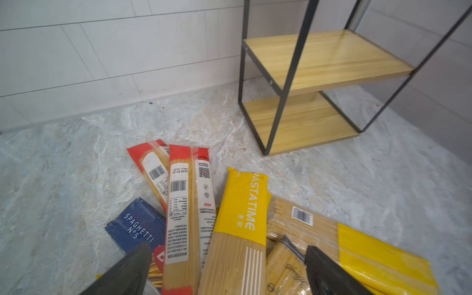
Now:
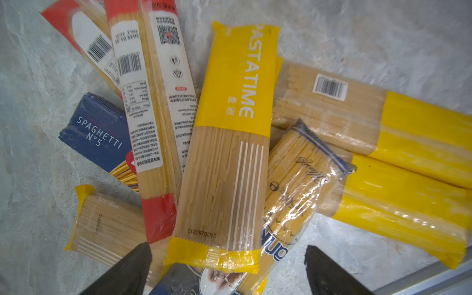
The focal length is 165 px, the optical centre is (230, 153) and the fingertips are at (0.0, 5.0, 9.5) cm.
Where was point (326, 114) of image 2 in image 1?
[302, 233]
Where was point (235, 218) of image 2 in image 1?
out of view
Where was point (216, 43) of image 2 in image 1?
[230, 179]
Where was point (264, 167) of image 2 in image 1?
[263, 269]
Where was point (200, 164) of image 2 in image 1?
[217, 261]
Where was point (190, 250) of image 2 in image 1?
out of view
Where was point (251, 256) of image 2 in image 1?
out of view
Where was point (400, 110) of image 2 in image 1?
[350, 237]
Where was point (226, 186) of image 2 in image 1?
[236, 282]
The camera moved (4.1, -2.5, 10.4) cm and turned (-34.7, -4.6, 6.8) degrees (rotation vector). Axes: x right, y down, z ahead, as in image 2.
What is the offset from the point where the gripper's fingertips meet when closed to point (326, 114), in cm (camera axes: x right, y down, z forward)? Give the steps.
In image 1: (302, 233)
Lens distortion: small, but non-square pixels can throw off triangulation
Estimated depth ≈ 20.6 cm
Right of the camera ≈ 12.1 cm
Down from the camera ≈ -4.6 cm
From the fingertips = (right, down, depth) − fingertips = (12.1, -4.6, 20.6) − (0.0, 5.0, 9.5) = (12.1, -9.6, 11.1) cm
Is that point where the fingertips would close? no
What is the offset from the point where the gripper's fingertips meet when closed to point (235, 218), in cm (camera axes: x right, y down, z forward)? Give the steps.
In image 1: out of view, so can't triangulate
Estimated depth ≈ 15.3 cm
Right of the camera ≈ 0.5 cm
Down from the camera ≈ 5.6 cm
From the fingertips = (right, down, depth) − fingertips = (0.5, 5.6, 15.3) − (0.0, 5.0, 9.5) = (0.5, 0.6, 5.8) cm
Is that point where the fingertips would close? no
